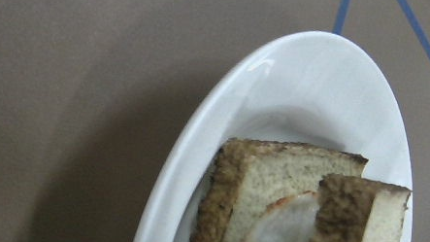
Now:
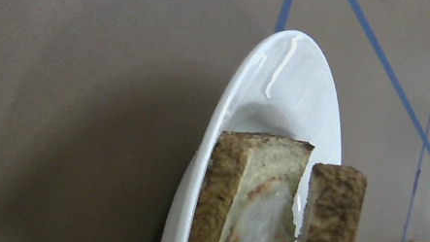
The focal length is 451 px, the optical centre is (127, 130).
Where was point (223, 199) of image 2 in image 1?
moved
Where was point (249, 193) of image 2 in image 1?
moved
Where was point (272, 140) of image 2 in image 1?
moved
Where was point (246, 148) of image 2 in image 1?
moved
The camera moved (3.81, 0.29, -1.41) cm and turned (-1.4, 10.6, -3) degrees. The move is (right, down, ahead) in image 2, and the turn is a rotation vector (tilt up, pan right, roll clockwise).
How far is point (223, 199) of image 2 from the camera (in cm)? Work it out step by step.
In image 1: it moved, so can't triangulate
Depth by eye ≈ 17.2 cm
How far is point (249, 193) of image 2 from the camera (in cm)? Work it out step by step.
In image 1: it moved, so can't triangulate
Depth by eye ≈ 18.7 cm
